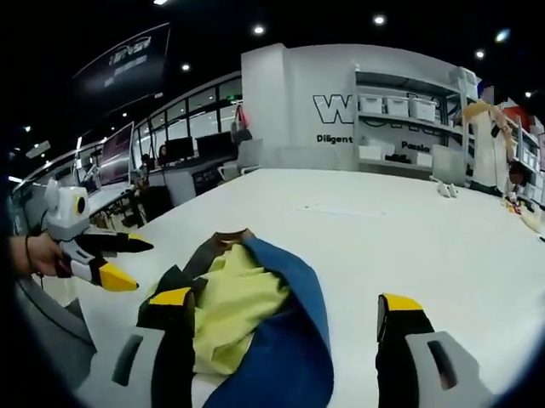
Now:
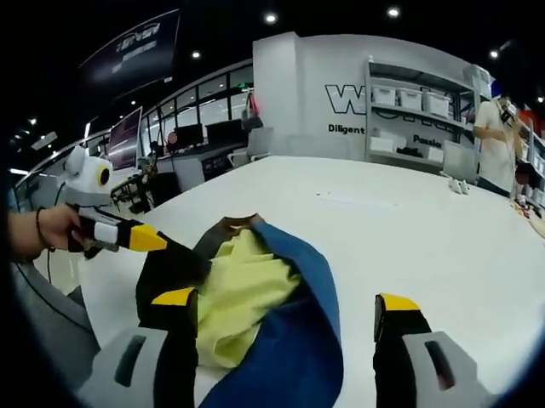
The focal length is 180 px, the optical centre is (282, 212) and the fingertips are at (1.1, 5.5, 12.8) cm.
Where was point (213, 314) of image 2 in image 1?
[209, 324]
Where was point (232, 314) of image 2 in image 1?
[227, 325]
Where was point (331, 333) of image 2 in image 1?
[320, 340]
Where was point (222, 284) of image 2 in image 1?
[216, 297]
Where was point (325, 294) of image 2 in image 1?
[313, 304]
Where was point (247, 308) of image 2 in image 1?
[240, 318]
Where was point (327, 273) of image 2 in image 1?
[315, 284]
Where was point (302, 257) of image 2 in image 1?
[291, 270]
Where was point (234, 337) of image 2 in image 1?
[229, 346]
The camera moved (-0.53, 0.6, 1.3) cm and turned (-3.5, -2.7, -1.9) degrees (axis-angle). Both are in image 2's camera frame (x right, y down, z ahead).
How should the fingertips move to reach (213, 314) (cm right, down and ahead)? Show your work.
Match in image 1: (209, 324)
Lens distortion: too large to triangulate
Depth by eye ≈ 16.6 cm
Right of the camera ≈ -7.7 cm
Down from the camera ≈ 11.3 cm
From the fingertips = (right, down, depth) − fingertips = (-7.7, 11.3, 16.6) − (1.1, 5.5, 12.8) = (-8.8, 5.8, 3.8) cm
Would closing now pinch that exact spot? no
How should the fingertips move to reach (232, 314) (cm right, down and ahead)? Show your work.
Match in image 1: (227, 325)
Lens distortion: too large to triangulate
Depth by eye ≈ 16.8 cm
Right of the camera ≈ -5.4 cm
Down from the camera ≈ 11.2 cm
From the fingertips = (right, down, depth) − fingertips = (-5.4, 11.2, 16.8) − (1.1, 5.5, 12.8) = (-6.5, 5.7, 4.0) cm
Would closing now pinch that exact spot? no
